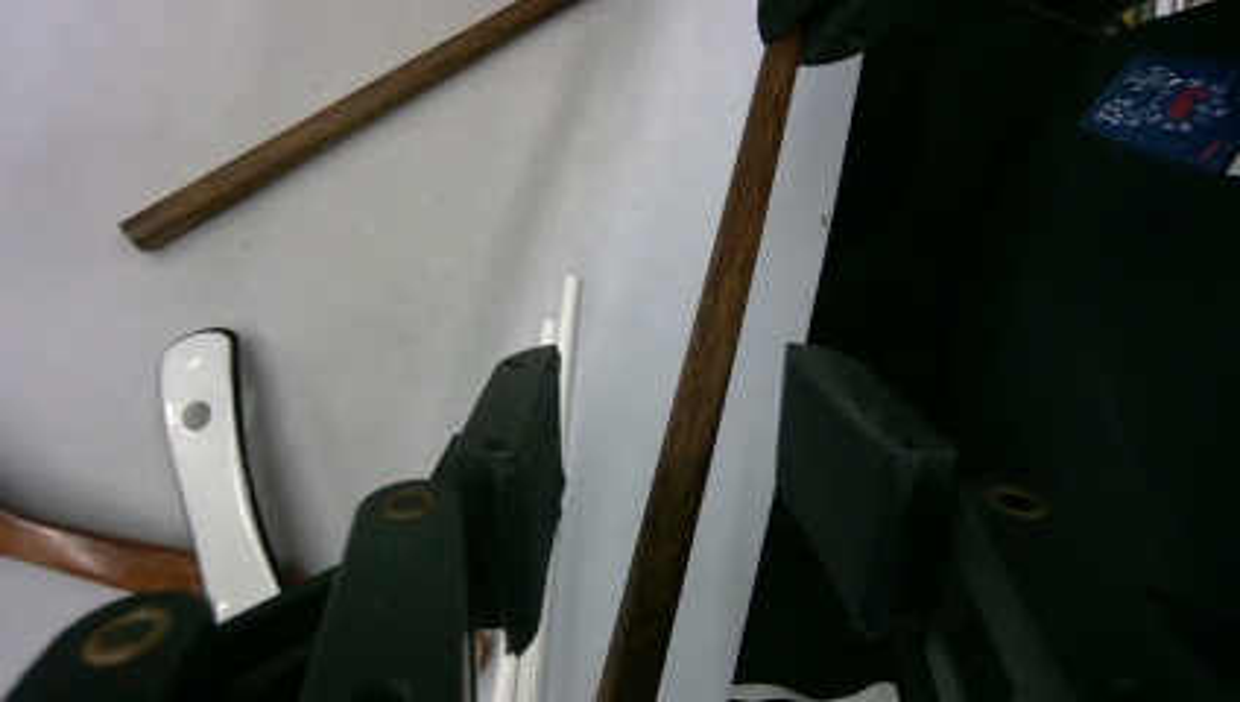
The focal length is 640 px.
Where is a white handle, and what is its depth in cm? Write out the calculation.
Location: (214, 437)
Edges: (178, 482), (244, 470)
Span in the image = √((244 - 178)² + (482 - 470)²) = 67 px
Actual span ≈ 1.3 cm
Depth = focal length · actual span / span in the image = 640 · 1.3 / 67 = 12.4 cm
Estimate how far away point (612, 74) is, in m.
0.171
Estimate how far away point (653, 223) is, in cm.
17.0
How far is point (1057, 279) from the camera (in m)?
0.211
